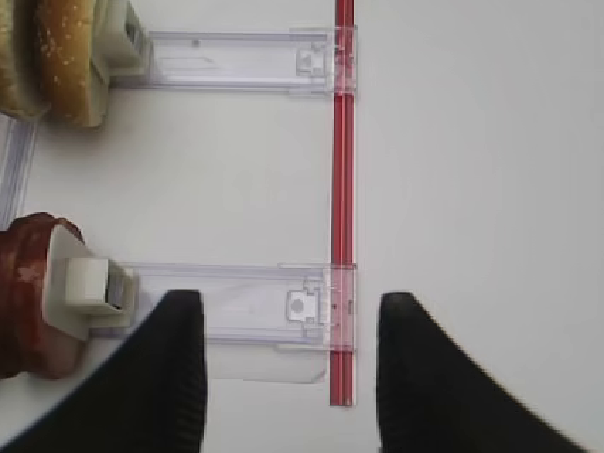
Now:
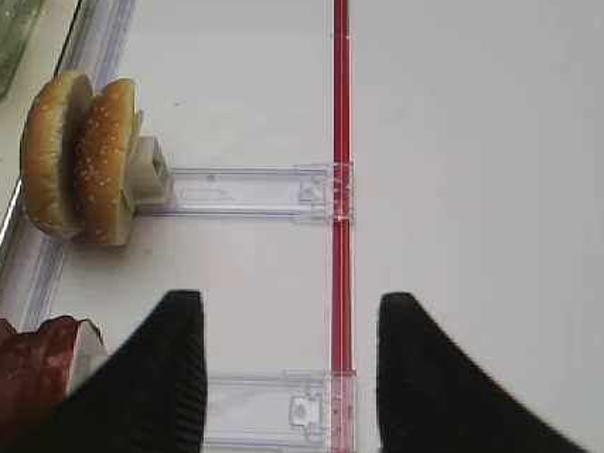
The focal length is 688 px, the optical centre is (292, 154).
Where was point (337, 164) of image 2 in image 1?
[339, 28]
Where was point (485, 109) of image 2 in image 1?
out of view
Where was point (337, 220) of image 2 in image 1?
[339, 94]
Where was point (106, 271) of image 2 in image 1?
[83, 151]
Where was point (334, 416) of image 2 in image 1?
[333, 311]
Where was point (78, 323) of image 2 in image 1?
[52, 225]
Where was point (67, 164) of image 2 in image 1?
[24, 37]
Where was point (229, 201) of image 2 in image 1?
[217, 72]
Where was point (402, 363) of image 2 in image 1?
on the gripper
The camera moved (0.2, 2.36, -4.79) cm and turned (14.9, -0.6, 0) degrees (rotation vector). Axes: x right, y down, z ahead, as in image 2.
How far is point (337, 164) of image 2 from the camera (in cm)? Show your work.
Same point in image 1: (339, 28)
Lens distortion: small
Without the rotation = (339, 28) rotated by (-14.9, 0.6, 0) degrees = (346, 208)
Shift in y = 208 − 164 = 44 px
Pixels from centre = 208 − 154 = 54 px
Depth = (focal length × move down − pixels from centre × move ahead) ÷ shift = (688 × 2.36 − 54 × (-4.79)) ÷ 44 = (1623.68 − (-258.66)) ÷ 44 = 1882.34 ÷ 44 = 42.8 cm
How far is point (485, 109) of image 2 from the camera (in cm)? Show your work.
Same point in image 1: out of view, so can't triangulate
Estimated depth ≈ 44.8 cm
